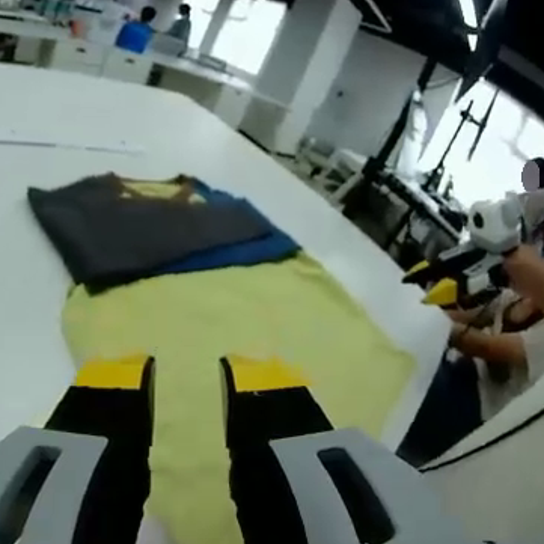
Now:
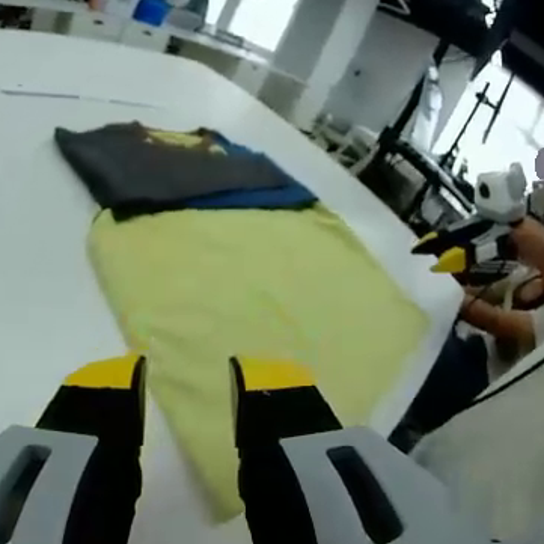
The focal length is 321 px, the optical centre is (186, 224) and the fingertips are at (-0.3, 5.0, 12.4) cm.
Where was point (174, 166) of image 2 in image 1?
[151, 225]
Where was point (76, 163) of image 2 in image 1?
[49, 228]
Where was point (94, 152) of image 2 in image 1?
[68, 214]
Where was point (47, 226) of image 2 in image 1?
[21, 303]
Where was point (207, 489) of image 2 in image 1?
out of view
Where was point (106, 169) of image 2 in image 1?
[80, 235]
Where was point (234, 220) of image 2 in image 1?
[213, 280]
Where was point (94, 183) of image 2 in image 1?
[67, 252]
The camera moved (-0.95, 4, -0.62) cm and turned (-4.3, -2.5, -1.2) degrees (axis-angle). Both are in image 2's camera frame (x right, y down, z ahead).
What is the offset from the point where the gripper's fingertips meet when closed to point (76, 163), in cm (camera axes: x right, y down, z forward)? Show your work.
Same point in image 1: (49, 228)
Lens distortion: too large to triangulate
Estimated depth ~ 30.4 cm
Right of the camera ~ -11.1 cm
Down from the camera ~ -6.1 cm
Offset = (right, down, depth) - fingertips = (-11.1, -6.1, 30.4) - (-0.3, 5.0, 12.4) = (-10.8, -11.1, 18.0) cm
Between the fingers? no
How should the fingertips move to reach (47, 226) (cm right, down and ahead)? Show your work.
Same point in image 1: (21, 303)
Lens distortion: too large to triangulate
Estimated depth ~ 23.7 cm
Right of the camera ~ -11.0 cm
Down from the camera ~ 0.2 cm
Offset = (right, down, depth) - fingertips = (-11.0, 0.2, 23.7) - (-0.3, 5.0, 12.4) = (-10.7, -4.8, 11.3) cm
Between the fingers? no
